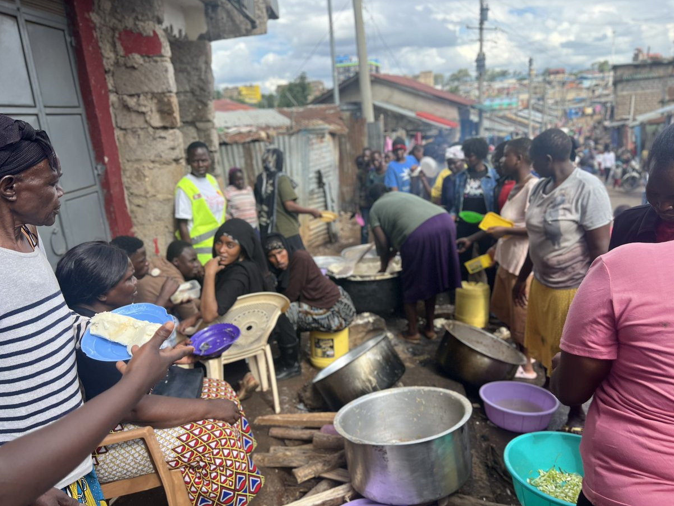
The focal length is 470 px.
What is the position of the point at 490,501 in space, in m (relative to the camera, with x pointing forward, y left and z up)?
(2.69, -0.89, -1.43)

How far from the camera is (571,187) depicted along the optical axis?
305 cm

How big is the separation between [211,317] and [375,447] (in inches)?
60.4

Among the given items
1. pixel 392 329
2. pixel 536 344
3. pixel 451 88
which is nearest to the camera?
pixel 536 344

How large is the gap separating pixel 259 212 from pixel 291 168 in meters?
3.16

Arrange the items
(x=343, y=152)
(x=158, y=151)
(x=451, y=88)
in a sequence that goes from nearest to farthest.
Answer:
(x=158, y=151)
(x=343, y=152)
(x=451, y=88)

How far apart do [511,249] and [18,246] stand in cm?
390

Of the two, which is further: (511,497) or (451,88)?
(451,88)

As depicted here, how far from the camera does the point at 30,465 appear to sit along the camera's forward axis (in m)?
1.01

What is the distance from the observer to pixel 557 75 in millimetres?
68172

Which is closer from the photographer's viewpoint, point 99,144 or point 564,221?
point 564,221

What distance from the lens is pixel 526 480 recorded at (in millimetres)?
2467

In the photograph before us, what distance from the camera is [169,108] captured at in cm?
423

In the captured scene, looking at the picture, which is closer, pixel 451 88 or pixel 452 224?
pixel 452 224

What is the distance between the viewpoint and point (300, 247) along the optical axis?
6.03 m

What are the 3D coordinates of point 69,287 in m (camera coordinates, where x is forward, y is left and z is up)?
(1.99, 1.14, -0.15)

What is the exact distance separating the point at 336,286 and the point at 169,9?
11.3 feet

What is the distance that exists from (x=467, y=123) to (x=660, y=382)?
26.6m

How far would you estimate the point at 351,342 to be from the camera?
16.2 ft

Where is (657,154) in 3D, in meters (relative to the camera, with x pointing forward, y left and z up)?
(1.56, -1.07, 0.33)

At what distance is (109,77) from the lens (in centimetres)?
405

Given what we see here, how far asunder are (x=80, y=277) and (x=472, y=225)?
4.61 metres

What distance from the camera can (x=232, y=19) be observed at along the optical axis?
5455mm
